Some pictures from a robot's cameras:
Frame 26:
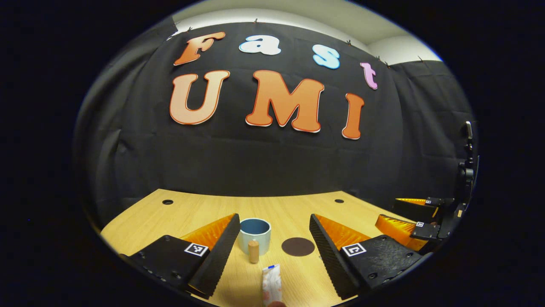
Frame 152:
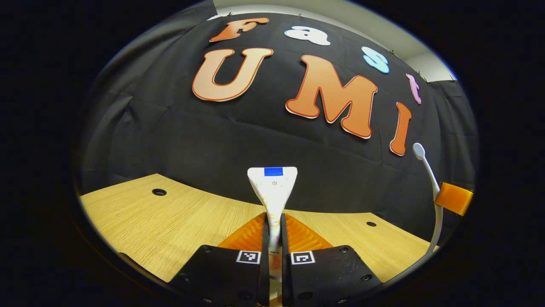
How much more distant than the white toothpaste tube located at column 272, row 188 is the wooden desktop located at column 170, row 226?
around 9.3 cm
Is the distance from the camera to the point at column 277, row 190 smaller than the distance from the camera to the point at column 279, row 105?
yes
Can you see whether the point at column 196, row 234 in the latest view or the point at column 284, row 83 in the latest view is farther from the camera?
the point at column 284, row 83 in the latest view
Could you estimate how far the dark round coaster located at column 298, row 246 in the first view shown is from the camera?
around 28.2 cm
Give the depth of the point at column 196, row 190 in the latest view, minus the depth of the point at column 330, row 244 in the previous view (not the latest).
42.6 cm
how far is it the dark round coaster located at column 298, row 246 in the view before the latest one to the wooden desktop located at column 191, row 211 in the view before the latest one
around 39.1 cm
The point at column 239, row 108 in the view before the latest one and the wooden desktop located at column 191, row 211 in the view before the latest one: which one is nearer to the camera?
the wooden desktop located at column 191, row 211 in the view before the latest one
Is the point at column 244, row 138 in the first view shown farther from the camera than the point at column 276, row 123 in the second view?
yes
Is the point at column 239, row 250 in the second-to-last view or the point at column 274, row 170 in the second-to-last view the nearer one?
the point at column 239, row 250 in the second-to-last view
